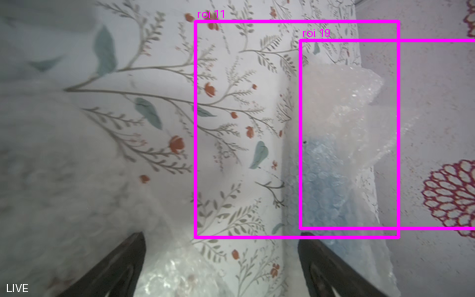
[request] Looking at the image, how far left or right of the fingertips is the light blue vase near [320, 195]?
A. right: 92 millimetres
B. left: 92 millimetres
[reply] A
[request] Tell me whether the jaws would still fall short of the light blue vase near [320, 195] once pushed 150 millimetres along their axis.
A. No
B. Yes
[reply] A
